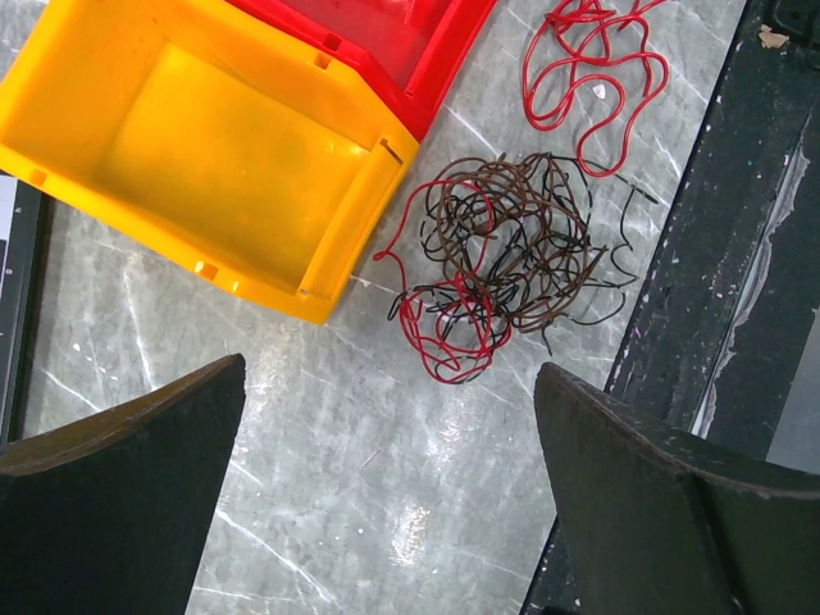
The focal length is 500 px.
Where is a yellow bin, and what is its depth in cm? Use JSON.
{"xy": [197, 128], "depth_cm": 30.6}
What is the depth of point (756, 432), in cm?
33.1
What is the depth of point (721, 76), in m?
0.333
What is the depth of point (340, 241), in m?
0.275
